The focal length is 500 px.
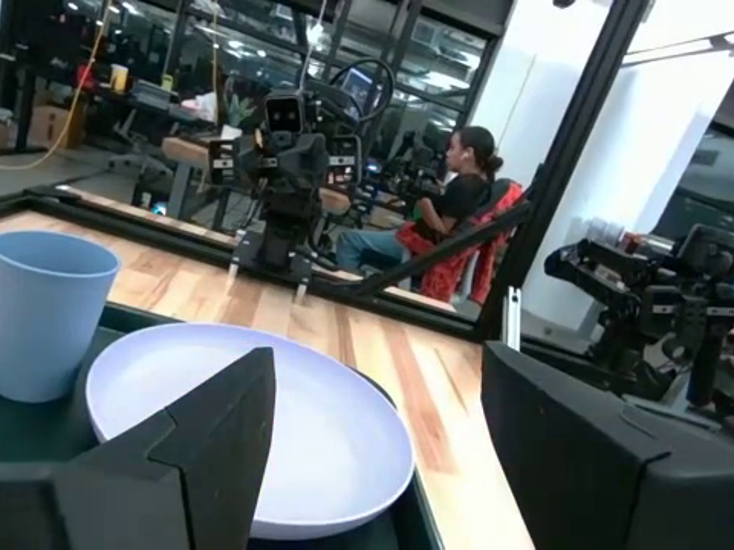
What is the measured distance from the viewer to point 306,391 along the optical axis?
46.3cm

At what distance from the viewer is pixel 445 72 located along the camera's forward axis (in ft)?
15.519

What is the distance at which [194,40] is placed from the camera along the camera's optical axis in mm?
4043

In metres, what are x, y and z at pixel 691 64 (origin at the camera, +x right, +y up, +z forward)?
(2.537, 1.650, 4.077)

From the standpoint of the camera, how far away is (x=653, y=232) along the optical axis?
177.57 inches

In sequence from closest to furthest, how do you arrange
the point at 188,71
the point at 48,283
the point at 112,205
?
the point at 48,283 < the point at 112,205 < the point at 188,71

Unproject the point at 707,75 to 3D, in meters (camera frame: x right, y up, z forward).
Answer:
(2.586, 1.524, 3.977)

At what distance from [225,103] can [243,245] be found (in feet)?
11.790

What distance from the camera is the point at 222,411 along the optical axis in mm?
72

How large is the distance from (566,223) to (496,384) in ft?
16.257

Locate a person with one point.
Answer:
[456,193]

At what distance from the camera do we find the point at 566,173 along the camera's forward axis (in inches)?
29.71

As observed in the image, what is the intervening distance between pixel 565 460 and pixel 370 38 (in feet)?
16.475

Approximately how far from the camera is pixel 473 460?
0.477m

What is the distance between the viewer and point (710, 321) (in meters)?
0.756

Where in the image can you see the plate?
(279, 420)

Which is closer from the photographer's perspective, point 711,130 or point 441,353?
point 441,353

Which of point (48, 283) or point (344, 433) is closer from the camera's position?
point (48, 283)

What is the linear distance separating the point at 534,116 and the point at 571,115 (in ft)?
13.566
